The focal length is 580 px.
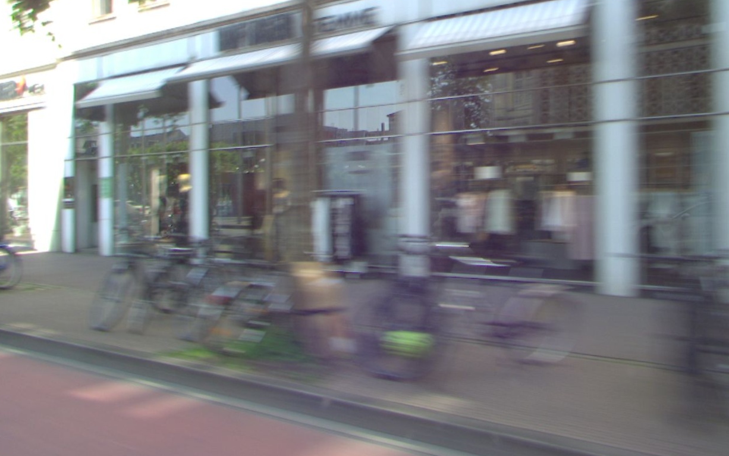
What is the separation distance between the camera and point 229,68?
1133 centimetres

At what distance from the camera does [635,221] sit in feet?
27.6

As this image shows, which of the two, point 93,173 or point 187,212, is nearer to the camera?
point 187,212

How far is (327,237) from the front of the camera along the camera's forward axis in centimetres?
1085

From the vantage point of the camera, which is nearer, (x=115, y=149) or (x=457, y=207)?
(x=457, y=207)

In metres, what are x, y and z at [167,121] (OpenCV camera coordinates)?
(-5.48, -2.88, 16.71)

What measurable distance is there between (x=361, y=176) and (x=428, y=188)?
159cm

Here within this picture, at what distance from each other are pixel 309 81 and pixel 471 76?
9.86 metres

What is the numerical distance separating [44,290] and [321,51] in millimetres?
6882

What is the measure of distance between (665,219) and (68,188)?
1485cm

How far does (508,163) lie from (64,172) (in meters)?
13.4

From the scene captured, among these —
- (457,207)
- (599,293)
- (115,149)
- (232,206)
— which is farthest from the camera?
(115,149)

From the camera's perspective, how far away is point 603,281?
8.62 m

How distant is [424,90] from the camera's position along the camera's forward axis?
10159 millimetres

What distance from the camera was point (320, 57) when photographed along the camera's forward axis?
580 centimetres

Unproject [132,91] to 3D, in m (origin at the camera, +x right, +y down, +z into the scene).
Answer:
(-5.31, -3.03, 13.75)

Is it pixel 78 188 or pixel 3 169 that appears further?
pixel 3 169

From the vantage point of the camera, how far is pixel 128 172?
15.6 metres

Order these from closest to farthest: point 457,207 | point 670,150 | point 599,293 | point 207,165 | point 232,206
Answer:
point 599,293 < point 457,207 < point 207,165 < point 232,206 < point 670,150

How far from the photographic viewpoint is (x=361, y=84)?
11715mm

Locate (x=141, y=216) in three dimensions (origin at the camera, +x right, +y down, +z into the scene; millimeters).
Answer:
(-5821, -310, 15931)

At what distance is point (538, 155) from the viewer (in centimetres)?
1858

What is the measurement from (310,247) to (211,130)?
335 inches
